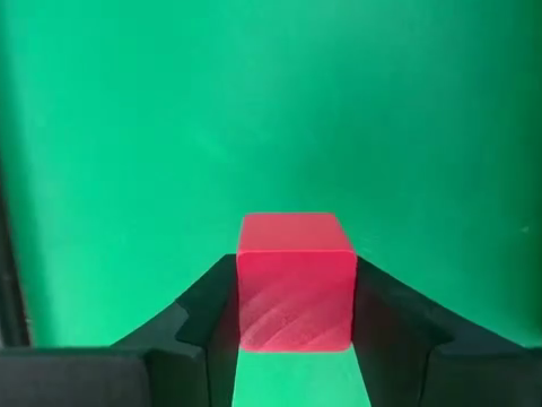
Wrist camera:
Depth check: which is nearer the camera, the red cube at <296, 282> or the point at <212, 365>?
point at <212, 365>
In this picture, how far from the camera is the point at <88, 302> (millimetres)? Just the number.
191
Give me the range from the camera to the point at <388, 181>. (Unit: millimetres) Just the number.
147
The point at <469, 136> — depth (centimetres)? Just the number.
13.8
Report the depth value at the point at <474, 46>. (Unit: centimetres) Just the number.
13.0
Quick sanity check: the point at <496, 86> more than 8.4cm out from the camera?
Yes.
